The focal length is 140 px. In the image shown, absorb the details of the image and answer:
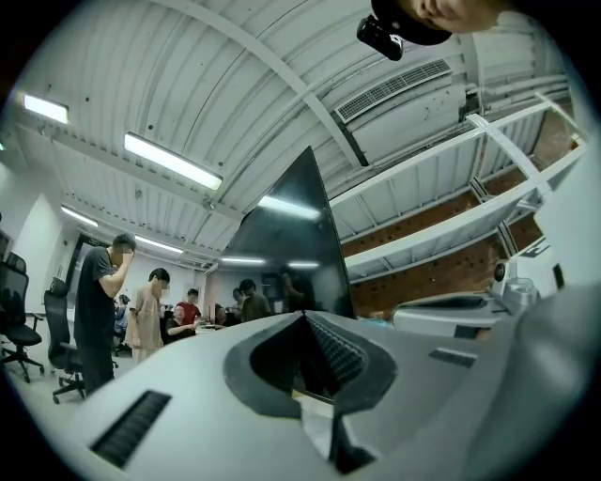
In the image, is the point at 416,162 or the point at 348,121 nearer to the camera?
the point at 416,162

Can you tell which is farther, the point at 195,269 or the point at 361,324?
the point at 195,269

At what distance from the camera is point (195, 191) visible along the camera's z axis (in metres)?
1.906

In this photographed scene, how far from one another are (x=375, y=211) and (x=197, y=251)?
4124 mm

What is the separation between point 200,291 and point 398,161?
17.884 ft

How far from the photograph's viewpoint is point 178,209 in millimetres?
2176

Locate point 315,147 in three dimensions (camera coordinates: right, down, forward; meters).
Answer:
(0.199, -1.125, 1.536)

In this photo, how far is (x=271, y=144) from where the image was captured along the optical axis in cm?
145.4

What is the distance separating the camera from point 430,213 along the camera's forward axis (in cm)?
96.4

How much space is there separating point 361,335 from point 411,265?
125.3 centimetres

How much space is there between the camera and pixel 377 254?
627 millimetres

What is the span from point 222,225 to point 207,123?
207.3cm

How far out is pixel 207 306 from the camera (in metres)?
3.537

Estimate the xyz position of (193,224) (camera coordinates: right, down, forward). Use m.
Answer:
(-2.289, -0.355, 2.644)

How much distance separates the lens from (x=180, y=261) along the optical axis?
11.357ft

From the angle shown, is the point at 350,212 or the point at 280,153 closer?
the point at 350,212

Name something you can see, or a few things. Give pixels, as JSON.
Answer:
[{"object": "screen", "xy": [292, 245]}]

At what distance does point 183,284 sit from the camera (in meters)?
3.489
